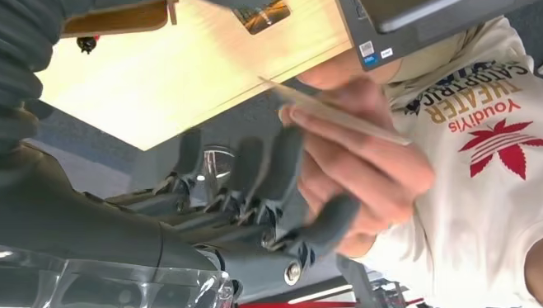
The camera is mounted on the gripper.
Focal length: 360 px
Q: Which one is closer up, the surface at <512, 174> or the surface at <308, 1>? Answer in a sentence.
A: Comparing the surface at <512, 174> with the surface at <308, 1>, the nearer to the camera is the surface at <308, 1>.
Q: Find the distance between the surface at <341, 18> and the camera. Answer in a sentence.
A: The distance from the camera to the surface at <341, 18> is 16.8 inches.
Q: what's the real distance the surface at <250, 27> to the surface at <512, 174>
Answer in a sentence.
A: Measured point to point, the surface at <250, 27> and the surface at <512, 174> are 15.7 inches apart.
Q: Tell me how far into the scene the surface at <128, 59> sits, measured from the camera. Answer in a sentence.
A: From the lens, the surface at <128, 59> is about 16.6 inches away.
